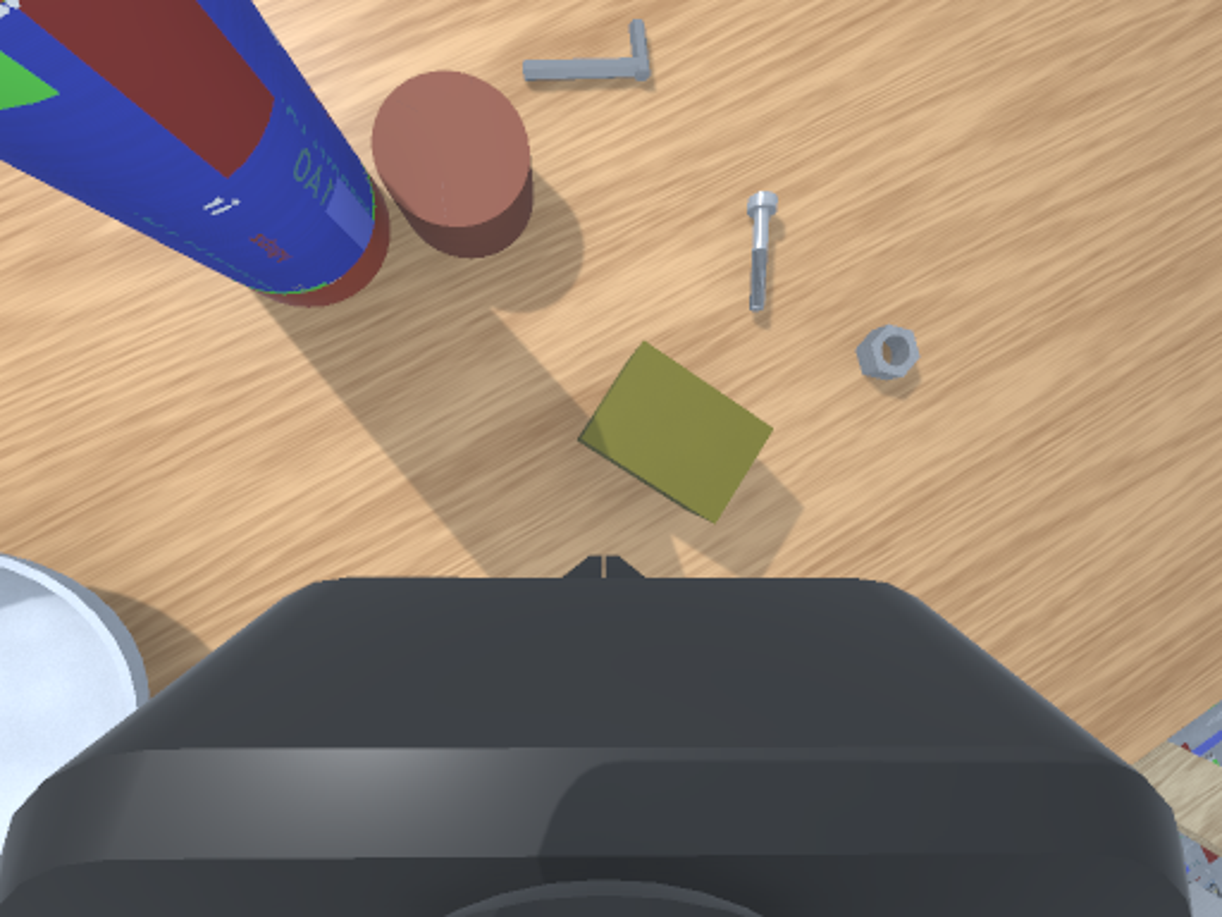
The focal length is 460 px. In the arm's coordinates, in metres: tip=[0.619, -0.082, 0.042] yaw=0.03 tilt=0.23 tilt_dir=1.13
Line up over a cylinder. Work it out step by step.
Cylinder: at (454, 163)
Going straight down, the gripper lands at: (589, 535)
Offset right in the picture ≈ -0.045 m
Offset up in the picture ≈ 0.127 m
Picture right, in the arm's axes = (cos(yaw), sin(yaw)) = (cos(0.03), sin(0.03)) = (1.000, 0.030)
Picture up, in the arm's axes = (-sin(yaw), cos(yaw)) = (-0.030, 1.000)
Move = offset right × picture right + offset up × picture up = -0.045 × (1.000, 0.030) + 0.127 × (-0.030, 1.000) = (-0.049, 0.126) m
Goal = tip + move = (0.619, -0.082) + (-0.049, 0.126) = (0.570, 0.044) m
Length of the move = √((-0.049)² + 0.126²) = 0.135 m
Lined up already (within 0.02 m)? 0.135 ≥ 0.02, so no
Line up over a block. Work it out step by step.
Block: at (676, 433)
Going straight down, the gripper lands at: (589, 535)
Offset right in the picture ≈ 0.026 m
Offset up in the picture ≈ 0.039 m
Picture right, in the arm's axes = (cos(yaw), sin(yaw)) = (cos(0.03), sin(0.03)) = (1.000, 0.030)
Picture up, in the arm's axes = (-sin(yaw), cos(yaw)) = (-0.030, 1.000)
Move = offset right × picture right + offset up × picture up = 0.026 × (1.000, 0.030) + 0.039 × (-0.030, 1.000) = (0.025, 0.040) m
Goal = tip + move = (0.619, -0.082) + (0.025, 0.040) = (0.644, -0.042) m
Length of the move = √(0.025² + 0.040²) = 0.047 m
Lined up already (within 0.02 m)? 0.047 ≥ 0.02, so no
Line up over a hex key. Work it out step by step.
Hex key: at (597, 65)
Going straight down, the gripper lands at: (589, 535)
Offset right in the picture ≈ 0.003 m
Offset up in the picture ≈ 0.179 m
Picture right, in the arm's axes = (cos(yaw), sin(yaw)) = (cos(0.03), sin(0.03)) = (1.000, 0.030)
Picture up, in the arm's axes = (-sin(yaw), cos(yaw)) = (-0.030, 1.000)
Move = offset right × picture right + offset up × picture up = 0.003 × (1.000, 0.030) + 0.179 × (-0.030, 1.000) = (-0.002, 0.179) m
Goal = tip + move = (0.619, -0.082) + (-0.002, 0.179) = (0.617, 0.097) m
Length of the move = √((-0.002)² + 0.179²) = 0.179 m
Lined up already (within 0.02 m)? 0.179 ≥ 0.02, so no
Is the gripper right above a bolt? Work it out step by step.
Bolt: at (760, 244)
Going straight down, the gripper lands at: (589, 535)
Offset right in the picture ≈ 0.066 m
Offset up in the picture ≈ 0.115 m
Picture right, in the arm's axes = (cos(yaw), sin(yaw)) = (cos(0.03), sin(0.03)) = (1.000, 0.030)
Picture up, in the arm's axes = (-sin(yaw), cos(yaw)) = (-0.030, 1.000)
Move = offset right × picture right + offset up × picture up = 0.066 × (1.000, 0.030) + 0.115 × (-0.030, 1.000) = (0.063, 0.117) m
Goal = tip + move = (0.619, -0.082) + (0.063, 0.117) = (0.682, 0.035) m
Length of the move = √(0.063² + 0.117²) = 0.133 m
Lined up (within 0.02 m)? 0.133 ≥ 0.02, so no
